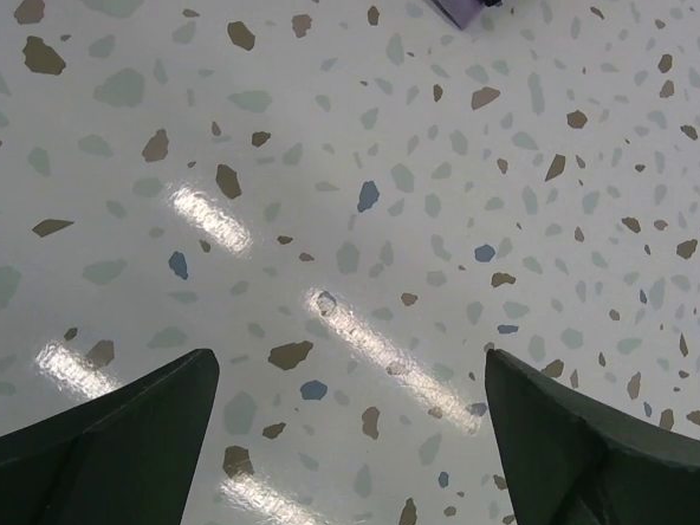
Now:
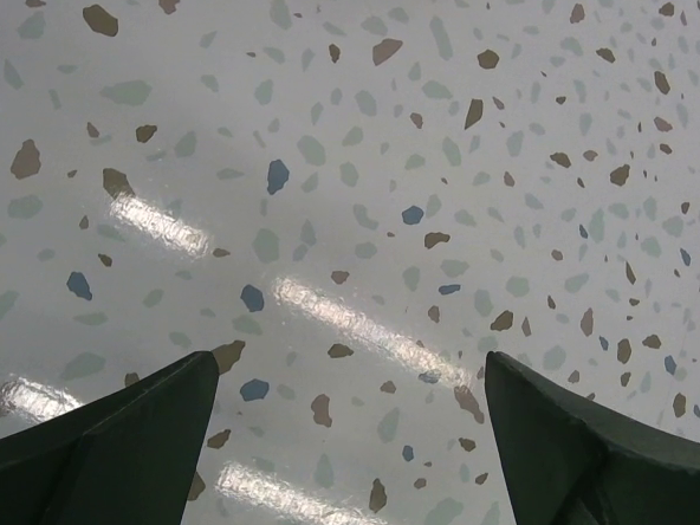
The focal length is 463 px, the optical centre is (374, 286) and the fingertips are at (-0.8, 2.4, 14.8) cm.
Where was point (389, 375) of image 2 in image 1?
[438, 400]
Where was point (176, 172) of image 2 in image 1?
[280, 177]
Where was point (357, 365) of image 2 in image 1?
[410, 386]
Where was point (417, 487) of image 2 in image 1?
[447, 515]
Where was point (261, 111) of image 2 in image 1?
[364, 135]
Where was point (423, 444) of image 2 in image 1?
[459, 473]
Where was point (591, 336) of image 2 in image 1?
[636, 400]
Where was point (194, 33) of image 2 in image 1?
[317, 57]
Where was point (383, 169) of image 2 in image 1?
[464, 206]
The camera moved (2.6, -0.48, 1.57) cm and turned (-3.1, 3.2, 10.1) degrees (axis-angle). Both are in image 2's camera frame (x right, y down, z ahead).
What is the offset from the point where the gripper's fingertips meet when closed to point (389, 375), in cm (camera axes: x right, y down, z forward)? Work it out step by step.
Same point in image 1: (438, 400)
Lens distortion: small
With the camera's turn undone = (438, 400) rotated by (3.1, -3.2, -10.1) degrees = (428, 363)
Shift in x = 428 - 389 = 39 px
Pixels from centre = 428 - 374 = 54 px
Depth = (focal length * move right - pixels from centre * move ahead) / shift = (463 * 2.6 - 54 * 1.57) / 39 = (1203.8 - 84.78) / 39 = 1119.02 / 39 = 28.7 cm
Right of the camera = (x - centre x) * depth / focal length = (389 - 374) * 28.7 / 463 = 0.9 cm
Down from the camera = (y - centre y) * depth / focal length = (375 - 286) * 28.7 / 463 = 5.5 cm
From the fingertips = (right, down, depth) - fingertips = (0.9, 5.5, 28.7) - (-0.8, 2.4, 14.8) = (1.7, 3.1, 13.9) cm
If I closed now, would that point be between the fingertips? no
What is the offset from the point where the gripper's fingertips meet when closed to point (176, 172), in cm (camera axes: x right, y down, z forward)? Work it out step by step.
Same point in image 1: (280, 177)
Lens distortion: small
With the camera's turn undone = (280, 177) rotated by (3.1, -3.2, -10.1) degrees = (231, 170)
Shift in x = 231 - 176 = 55 px
Pixels from centre = 231 - 374 = -143 px
Depth = (focal length * move right - pixels from centre * move ahead) / shift = (463 * 2.6 - (-143) * 1.57) / 55 = (1203.8 - (-224.51)) / 55 = 1428.31 / 55 = 26.0 cm
Right of the camera = (x - centre x) * depth / focal length = (176 - 374) * 26.0 / 463 = -11.1 cm
Down from the camera = (y - centre y) * depth / focal length = (172 - 286) * 26.0 / 463 = -6.4 cm
From the fingertips = (right, down, depth) - fingertips = (-11.1, -6.4, 26.0) - (-0.8, 2.4, 14.8) = (-10.3, -8.8, 11.2) cm
If I closed now, would that point be between the fingertips? no
